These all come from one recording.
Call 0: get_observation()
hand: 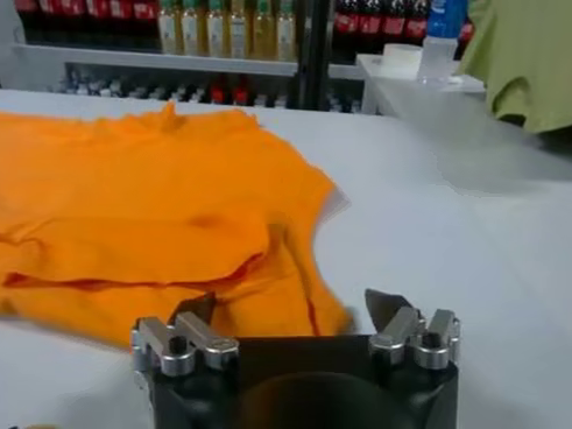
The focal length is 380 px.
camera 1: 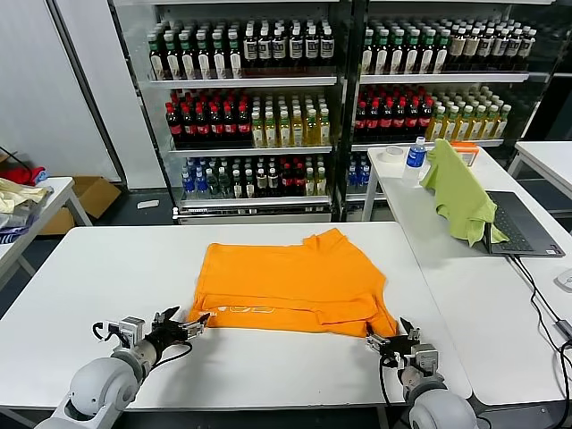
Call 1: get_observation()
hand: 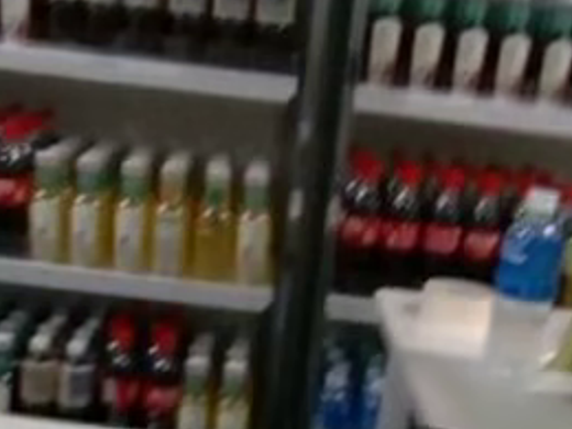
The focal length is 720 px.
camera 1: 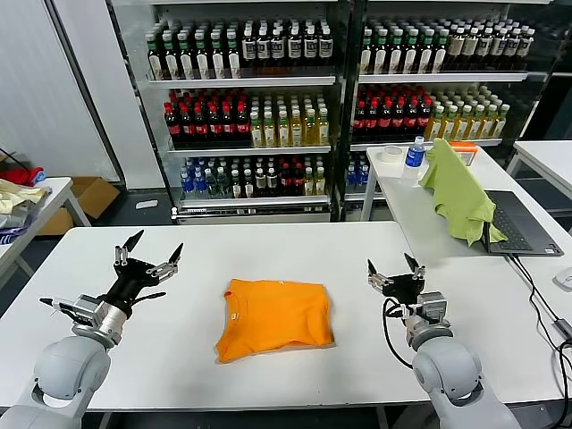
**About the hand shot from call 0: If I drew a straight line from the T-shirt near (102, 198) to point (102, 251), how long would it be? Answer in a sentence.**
The distance is about 79 mm.

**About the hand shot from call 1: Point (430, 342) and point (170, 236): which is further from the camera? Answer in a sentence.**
My answer is point (170, 236).

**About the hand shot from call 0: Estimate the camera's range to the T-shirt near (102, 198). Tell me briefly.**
Roughly 317 mm.

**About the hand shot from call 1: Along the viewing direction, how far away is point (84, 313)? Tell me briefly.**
1440 mm, roughly.

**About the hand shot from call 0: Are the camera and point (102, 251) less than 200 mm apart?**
no

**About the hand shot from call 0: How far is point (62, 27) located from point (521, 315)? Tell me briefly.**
Roughly 1396 mm.

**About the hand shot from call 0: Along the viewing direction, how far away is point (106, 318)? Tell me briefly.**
Somewhere near 210 mm.

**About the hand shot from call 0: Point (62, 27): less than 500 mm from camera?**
no

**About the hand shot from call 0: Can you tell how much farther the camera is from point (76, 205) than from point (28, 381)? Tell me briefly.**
by 128 mm

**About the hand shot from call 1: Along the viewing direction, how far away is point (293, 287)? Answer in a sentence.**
Point (293, 287) sits about 1167 mm away.

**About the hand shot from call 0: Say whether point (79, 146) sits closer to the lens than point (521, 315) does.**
no

